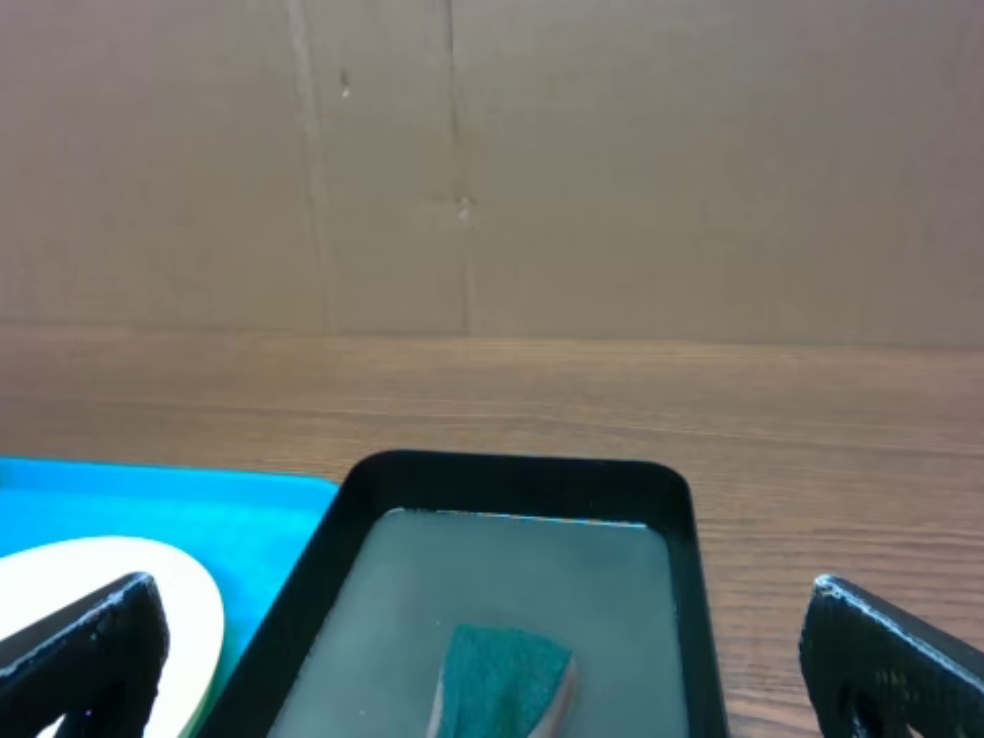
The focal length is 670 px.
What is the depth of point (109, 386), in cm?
59.6
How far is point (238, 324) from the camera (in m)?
0.703
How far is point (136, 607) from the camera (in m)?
0.088
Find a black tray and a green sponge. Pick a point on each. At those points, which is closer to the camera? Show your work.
Black tray: pixel (507, 484), depth ≈ 38.6 cm
Green sponge: pixel (507, 685), depth ≈ 26.0 cm
Compare the depths: 26.0 < 38.6
Closer: green sponge
